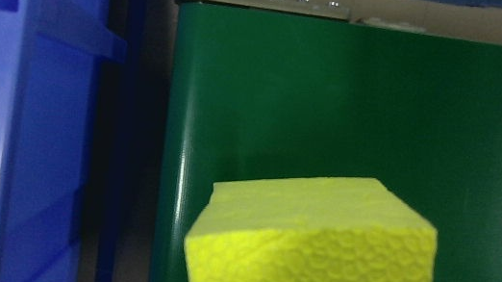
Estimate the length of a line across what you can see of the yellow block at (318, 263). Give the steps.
Actual size ≈ 6.4 cm
Endpoints: (187, 263), (432, 263)
Size in the image = 432 - 187 = 245 px
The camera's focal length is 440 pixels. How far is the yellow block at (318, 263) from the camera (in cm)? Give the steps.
Depth = focal length · actual size / size in the image = 440 · 6.4 / 245 = 11.5 cm
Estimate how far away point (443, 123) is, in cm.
21.0
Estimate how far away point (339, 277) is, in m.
0.118
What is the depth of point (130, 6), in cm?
26.1
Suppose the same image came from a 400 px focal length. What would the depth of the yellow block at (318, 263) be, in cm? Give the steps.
Depth = focal length · actual size / size in the image = 400 · 6.4 / 245 = 10.4 cm
